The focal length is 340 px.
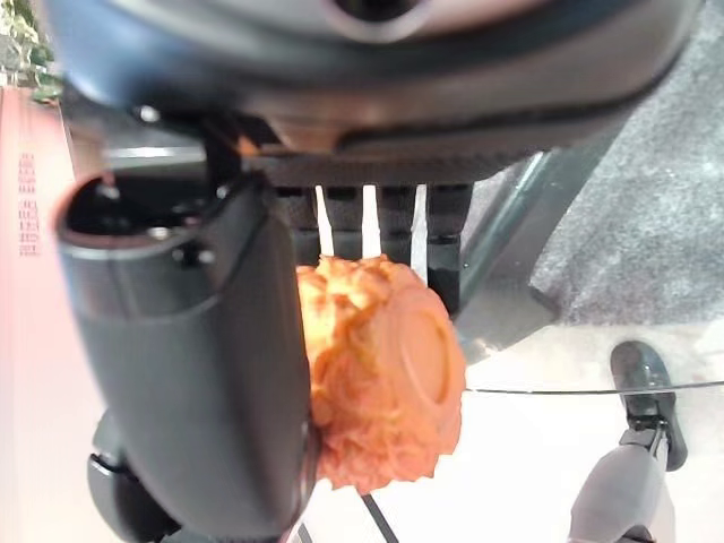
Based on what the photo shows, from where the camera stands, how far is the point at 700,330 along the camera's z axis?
466 mm

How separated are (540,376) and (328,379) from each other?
2.048 feet

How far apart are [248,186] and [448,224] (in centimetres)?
9.0

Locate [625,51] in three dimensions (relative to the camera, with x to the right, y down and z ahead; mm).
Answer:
(34, -29, 43)

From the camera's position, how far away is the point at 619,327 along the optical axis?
0.526 m

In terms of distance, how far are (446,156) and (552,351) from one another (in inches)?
25.01

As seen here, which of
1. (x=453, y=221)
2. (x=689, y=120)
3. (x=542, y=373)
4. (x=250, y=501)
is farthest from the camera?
(x=542, y=373)

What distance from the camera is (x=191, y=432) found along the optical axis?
0.177 feet

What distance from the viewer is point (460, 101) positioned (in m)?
0.047

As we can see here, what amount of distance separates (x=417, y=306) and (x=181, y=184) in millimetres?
82

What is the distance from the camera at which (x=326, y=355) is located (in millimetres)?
97

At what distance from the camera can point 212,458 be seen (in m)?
0.057

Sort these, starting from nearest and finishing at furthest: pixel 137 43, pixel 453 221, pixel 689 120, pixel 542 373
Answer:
pixel 137 43
pixel 453 221
pixel 689 120
pixel 542 373

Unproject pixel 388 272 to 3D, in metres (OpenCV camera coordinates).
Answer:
(0.010, -0.004, 0.120)

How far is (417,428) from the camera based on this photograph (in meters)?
0.100

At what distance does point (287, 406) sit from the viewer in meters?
0.064

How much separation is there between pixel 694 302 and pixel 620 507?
0.315 meters

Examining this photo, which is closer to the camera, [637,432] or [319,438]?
[319,438]

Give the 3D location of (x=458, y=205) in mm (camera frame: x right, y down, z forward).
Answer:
(34, -27, 117)

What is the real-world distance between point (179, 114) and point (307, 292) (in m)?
0.068

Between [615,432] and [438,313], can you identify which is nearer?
[438,313]

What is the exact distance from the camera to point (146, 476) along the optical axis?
6.1cm

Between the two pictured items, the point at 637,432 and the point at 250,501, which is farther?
the point at 637,432
